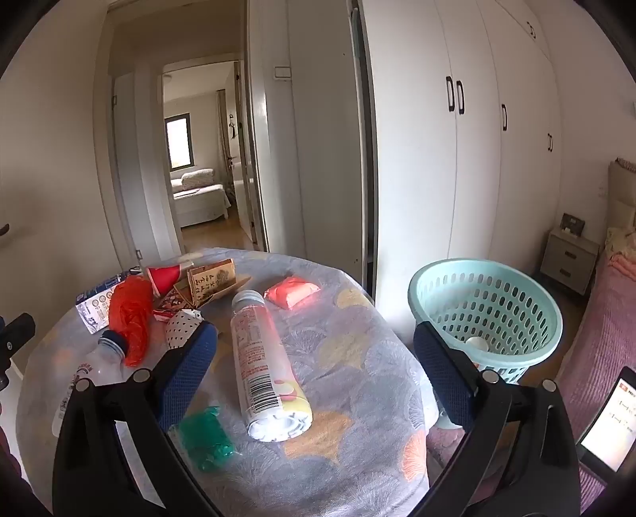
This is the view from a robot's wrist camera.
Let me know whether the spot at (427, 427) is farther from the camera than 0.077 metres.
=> Yes.
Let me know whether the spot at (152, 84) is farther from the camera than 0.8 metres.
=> Yes.
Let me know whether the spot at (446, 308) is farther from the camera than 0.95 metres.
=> No.
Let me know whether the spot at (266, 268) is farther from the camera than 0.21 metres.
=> Yes.
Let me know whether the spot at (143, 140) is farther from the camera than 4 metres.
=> No.
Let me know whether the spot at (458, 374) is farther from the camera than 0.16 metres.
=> No.
